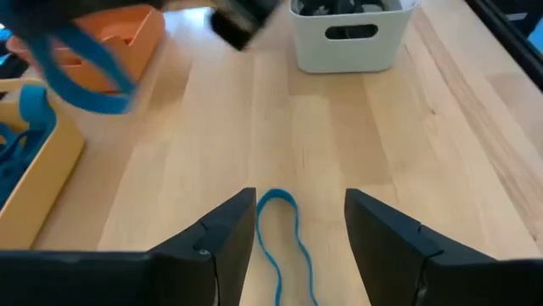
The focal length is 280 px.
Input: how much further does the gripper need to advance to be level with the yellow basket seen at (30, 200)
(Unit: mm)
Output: 127 mm in the pointing direction.
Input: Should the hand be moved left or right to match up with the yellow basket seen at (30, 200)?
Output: The answer is left.
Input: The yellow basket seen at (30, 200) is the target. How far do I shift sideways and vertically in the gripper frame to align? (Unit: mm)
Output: Move 237 mm left and 70 mm down.
